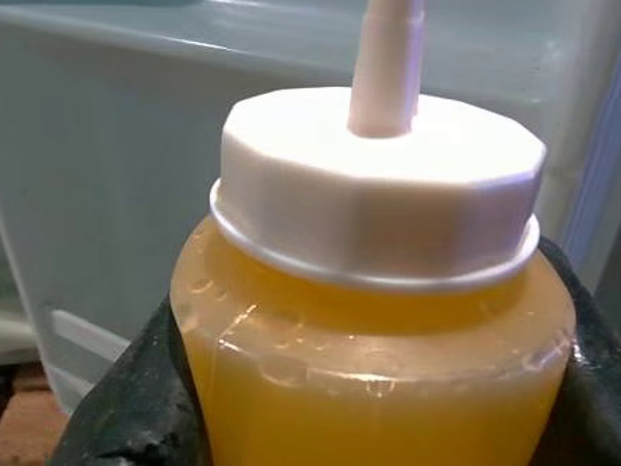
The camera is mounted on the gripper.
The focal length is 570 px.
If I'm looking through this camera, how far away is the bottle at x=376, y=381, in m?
0.054m
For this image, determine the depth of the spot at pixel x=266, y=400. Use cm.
5.6cm
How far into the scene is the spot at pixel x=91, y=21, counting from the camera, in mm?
285mm
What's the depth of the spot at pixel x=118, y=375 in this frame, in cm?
6.3cm
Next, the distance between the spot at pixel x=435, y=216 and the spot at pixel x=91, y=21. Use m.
0.281m
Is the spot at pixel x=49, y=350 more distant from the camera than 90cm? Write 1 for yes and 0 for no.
0
